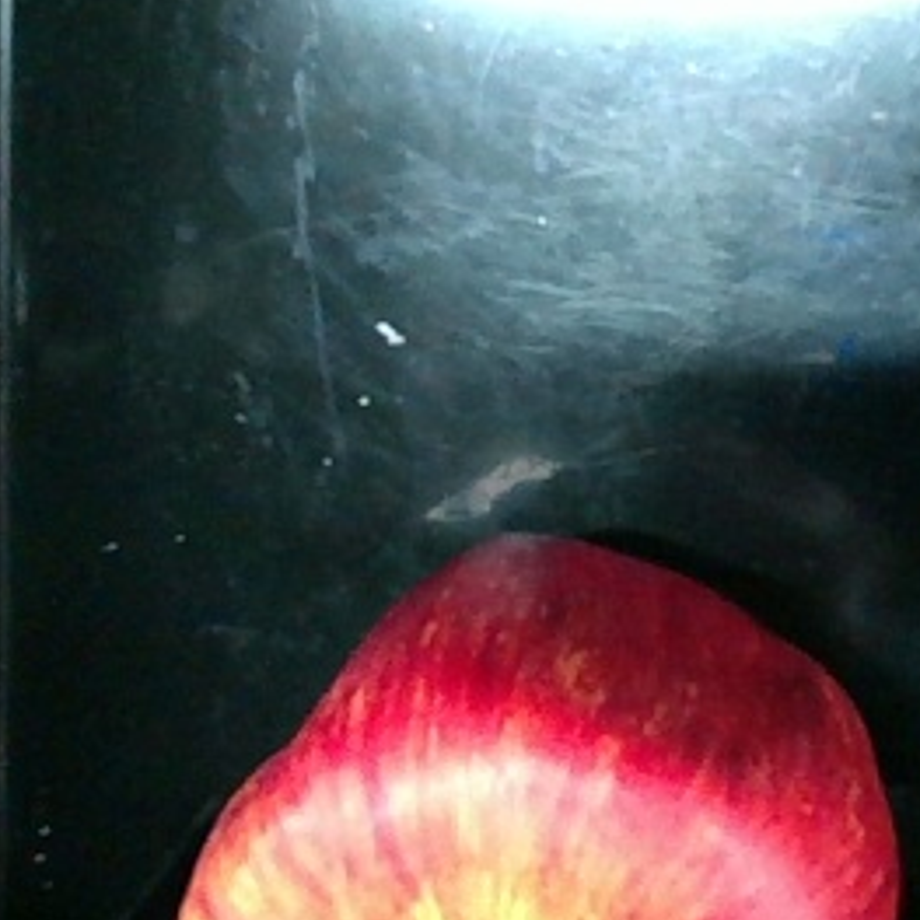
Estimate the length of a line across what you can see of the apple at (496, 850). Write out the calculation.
Physical size ≈ 5.9 cm
Opposite edges: (204, 850), (897, 850)
Size in the image = 897 - 204 = 693 px
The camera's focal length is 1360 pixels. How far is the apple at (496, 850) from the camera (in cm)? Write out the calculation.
Depth = focal length * physical size / size in the image = 1360 * 5.9 / 693 = 11.6 cm
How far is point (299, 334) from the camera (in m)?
0.174
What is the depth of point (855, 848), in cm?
11.4
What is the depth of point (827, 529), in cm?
16.6
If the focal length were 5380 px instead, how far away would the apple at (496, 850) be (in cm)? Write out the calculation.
Depth = focal length * physical size / size in the image = 5380 * 5.9 / 693 = 45.8 cm
